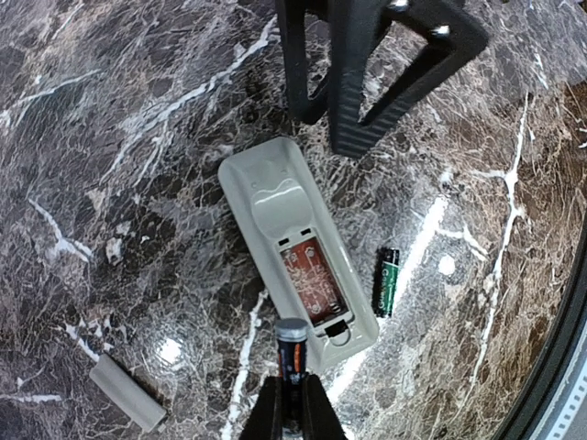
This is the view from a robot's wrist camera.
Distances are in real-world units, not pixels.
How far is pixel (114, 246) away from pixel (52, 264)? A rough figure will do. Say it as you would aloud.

Five centimetres

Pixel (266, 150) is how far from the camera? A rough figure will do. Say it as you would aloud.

Seventeen centimetres

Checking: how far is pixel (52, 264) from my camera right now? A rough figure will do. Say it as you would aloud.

Seventeen centimetres

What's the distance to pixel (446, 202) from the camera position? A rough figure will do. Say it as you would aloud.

Twenty centimetres

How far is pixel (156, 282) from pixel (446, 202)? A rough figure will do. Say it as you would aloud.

Twenty centimetres

